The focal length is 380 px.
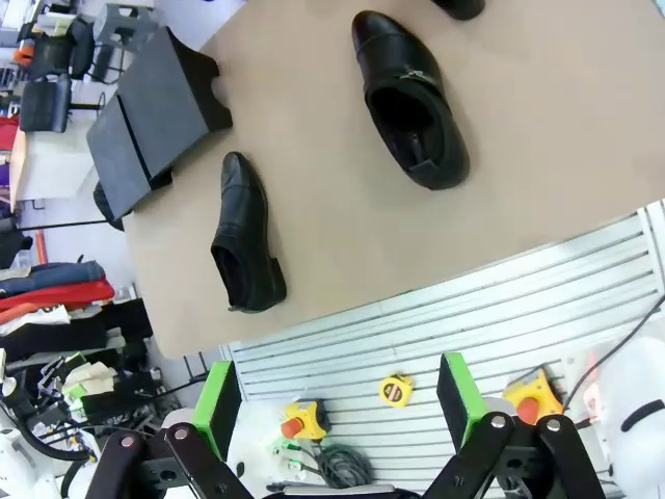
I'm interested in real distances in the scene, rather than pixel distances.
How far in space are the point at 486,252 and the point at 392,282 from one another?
0.413 ft

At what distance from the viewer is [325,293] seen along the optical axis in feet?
1.720

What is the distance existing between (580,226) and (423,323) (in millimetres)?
312

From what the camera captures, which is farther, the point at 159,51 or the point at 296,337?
the point at 296,337

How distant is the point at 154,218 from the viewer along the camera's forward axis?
699 millimetres

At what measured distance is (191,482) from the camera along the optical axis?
77mm

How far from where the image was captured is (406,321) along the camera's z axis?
61.6 centimetres

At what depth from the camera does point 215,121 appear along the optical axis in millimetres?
548

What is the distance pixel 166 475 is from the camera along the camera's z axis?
0.088 m

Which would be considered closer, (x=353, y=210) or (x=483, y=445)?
(x=483, y=445)

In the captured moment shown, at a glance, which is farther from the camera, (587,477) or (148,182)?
(148,182)

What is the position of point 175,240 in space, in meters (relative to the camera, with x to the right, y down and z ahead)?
(-0.296, -0.031, 0.673)

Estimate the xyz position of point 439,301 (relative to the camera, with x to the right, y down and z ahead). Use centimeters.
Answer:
(17.1, 7.1, 58.5)

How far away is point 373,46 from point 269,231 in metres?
0.302

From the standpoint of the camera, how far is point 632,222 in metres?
0.324

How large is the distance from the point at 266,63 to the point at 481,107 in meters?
0.334

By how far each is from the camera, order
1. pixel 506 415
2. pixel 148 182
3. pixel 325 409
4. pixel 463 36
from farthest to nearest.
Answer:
pixel 325 409 > pixel 148 182 > pixel 463 36 > pixel 506 415

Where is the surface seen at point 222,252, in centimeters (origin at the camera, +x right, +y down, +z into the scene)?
(-15.3, -0.7, 51.6)

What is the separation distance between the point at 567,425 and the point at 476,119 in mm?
388

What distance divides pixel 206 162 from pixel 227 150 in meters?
0.053

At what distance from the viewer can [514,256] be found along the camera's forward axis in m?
0.399

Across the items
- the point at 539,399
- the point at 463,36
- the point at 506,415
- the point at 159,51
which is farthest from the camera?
the point at 159,51

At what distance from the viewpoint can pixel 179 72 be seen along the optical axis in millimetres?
521
